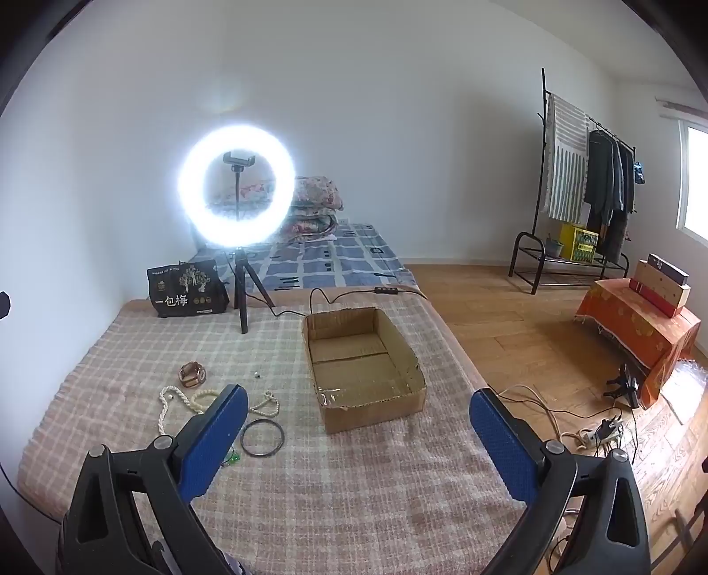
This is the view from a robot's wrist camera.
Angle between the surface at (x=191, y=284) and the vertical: 12 degrees
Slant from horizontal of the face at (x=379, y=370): 1 degree
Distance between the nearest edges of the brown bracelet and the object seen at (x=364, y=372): 212 mm
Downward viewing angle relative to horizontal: 24 degrees
